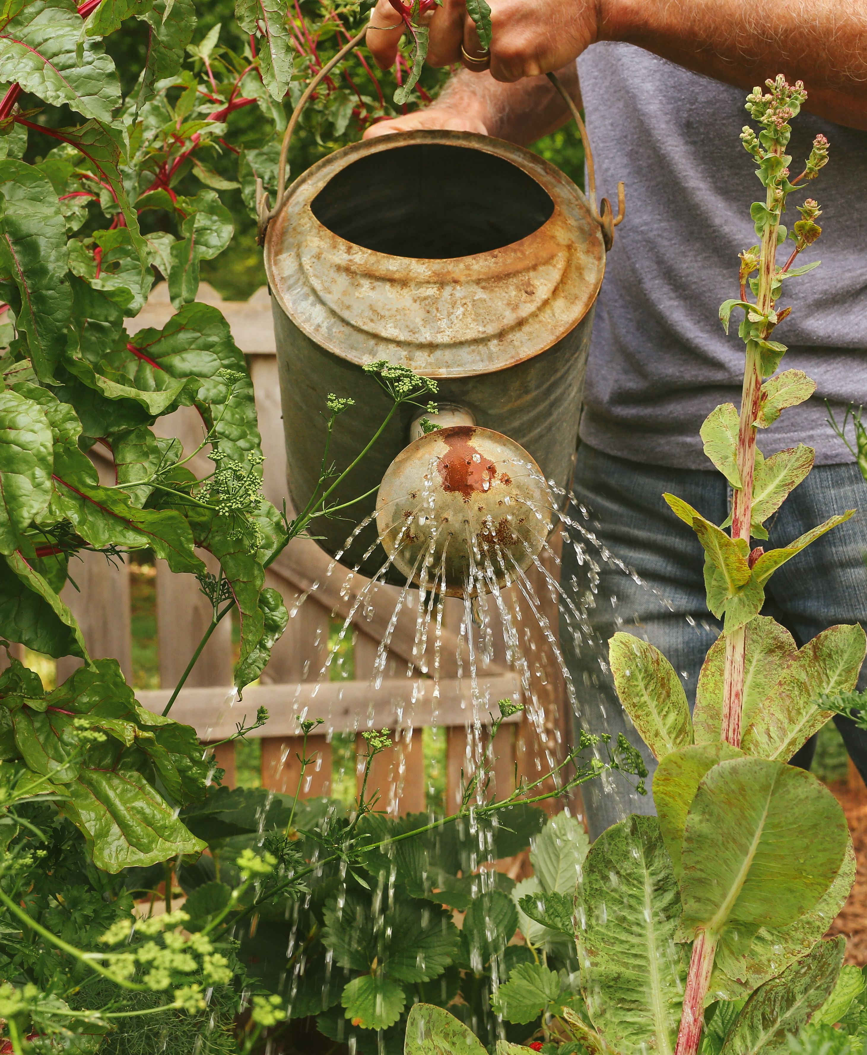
> How wide is the watering can seen at x=449, y=320 from the gripper's point of view (inches)?
8.5
> Would you say the watering can rim is wider than 23 inches? Return a boolean.
false
